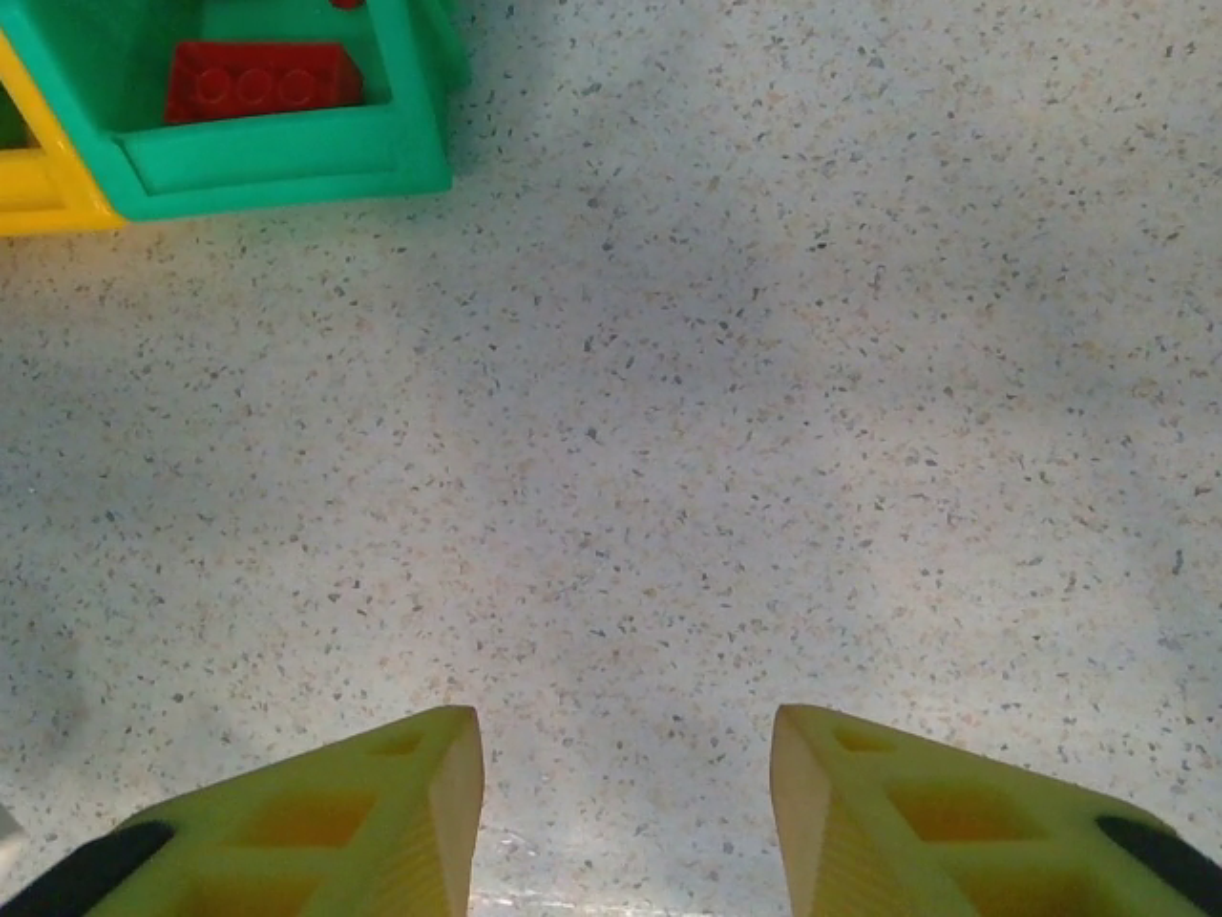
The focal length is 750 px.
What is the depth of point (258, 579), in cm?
27.4
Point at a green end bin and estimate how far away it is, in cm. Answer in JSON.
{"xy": [96, 56], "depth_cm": 24.0}
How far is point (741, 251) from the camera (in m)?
0.262
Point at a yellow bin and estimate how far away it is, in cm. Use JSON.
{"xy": [48, 190], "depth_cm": 25.5}
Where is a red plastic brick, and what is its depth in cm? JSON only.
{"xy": [222, 81], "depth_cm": 26.7}
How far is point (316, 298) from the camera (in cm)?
28.2
